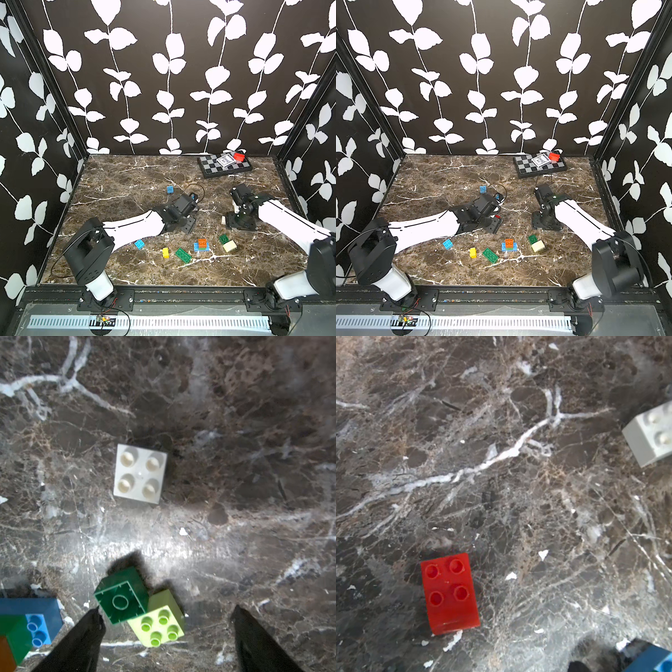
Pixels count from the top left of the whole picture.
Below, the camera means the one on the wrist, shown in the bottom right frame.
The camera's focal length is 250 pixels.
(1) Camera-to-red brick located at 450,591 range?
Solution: 15.9 cm.
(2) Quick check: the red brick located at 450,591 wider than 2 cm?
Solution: Yes.
